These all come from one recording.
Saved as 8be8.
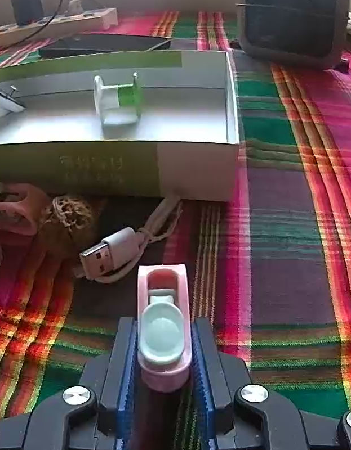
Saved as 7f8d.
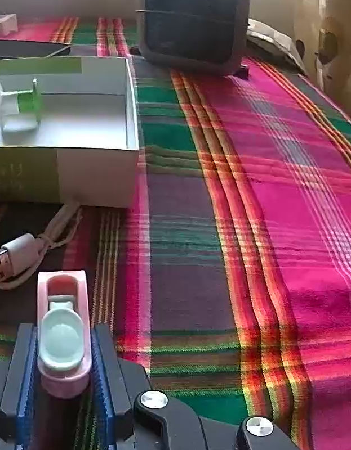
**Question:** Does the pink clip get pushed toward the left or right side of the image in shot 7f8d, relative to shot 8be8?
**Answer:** left

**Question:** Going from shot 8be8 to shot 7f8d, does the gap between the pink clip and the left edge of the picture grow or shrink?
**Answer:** shrink

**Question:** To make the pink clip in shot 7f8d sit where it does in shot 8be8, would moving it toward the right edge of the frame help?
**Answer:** yes

